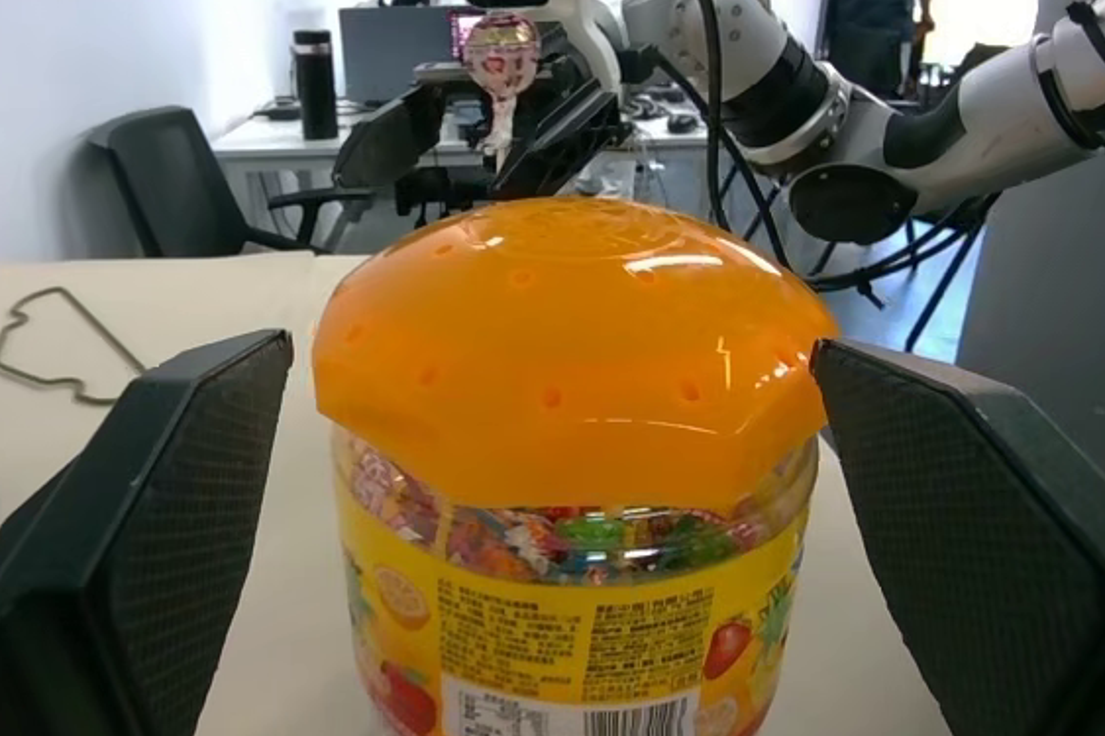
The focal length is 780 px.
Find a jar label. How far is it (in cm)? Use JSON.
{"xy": [562, 668], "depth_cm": 17.1}
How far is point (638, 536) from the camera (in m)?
0.158
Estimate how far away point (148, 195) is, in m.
1.097
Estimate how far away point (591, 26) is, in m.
0.331
